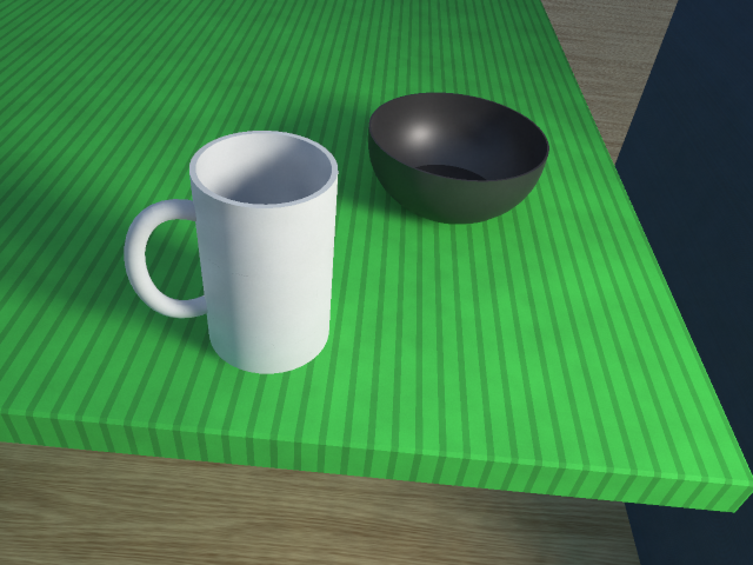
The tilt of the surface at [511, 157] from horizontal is 62°.
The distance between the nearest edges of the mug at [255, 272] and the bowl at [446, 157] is 3.8 inches.
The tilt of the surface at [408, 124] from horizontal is 73°.
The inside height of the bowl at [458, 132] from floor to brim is 2.1 inches.
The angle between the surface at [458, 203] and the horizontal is 79°.
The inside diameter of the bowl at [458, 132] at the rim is 5.2 inches.
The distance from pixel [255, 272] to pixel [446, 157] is 11.0 inches.
